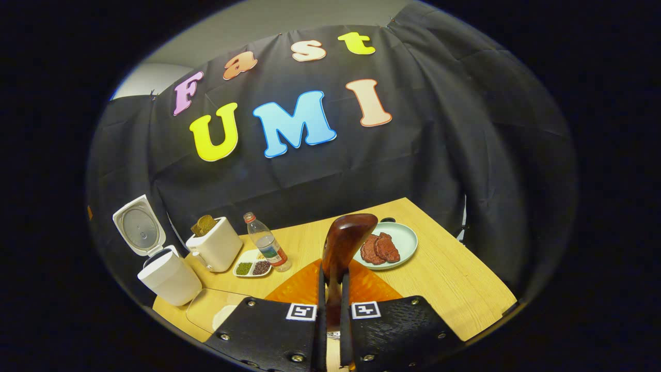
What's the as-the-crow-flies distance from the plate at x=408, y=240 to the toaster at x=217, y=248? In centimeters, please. Somewhere around 63.0 cm.
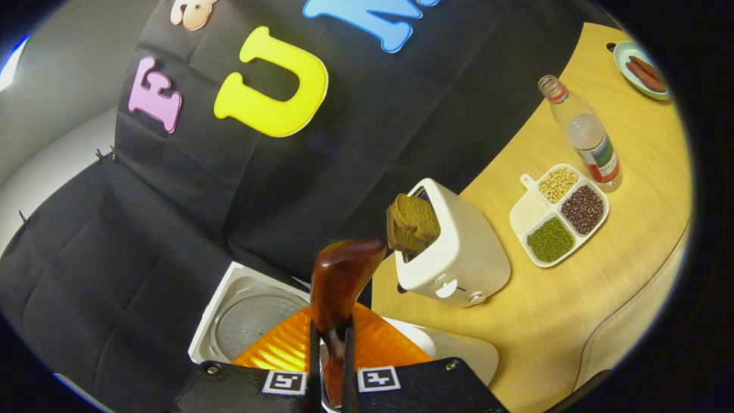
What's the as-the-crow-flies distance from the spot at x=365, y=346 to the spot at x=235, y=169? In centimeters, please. Somewhere around 74.1 cm.
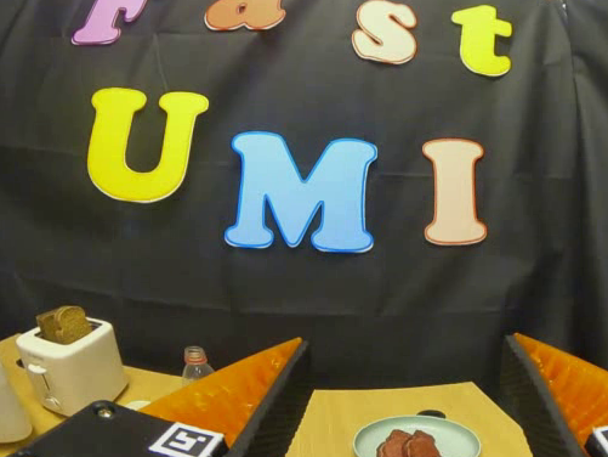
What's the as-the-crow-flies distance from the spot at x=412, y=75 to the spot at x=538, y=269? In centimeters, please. Somewhere around 67.2 cm.
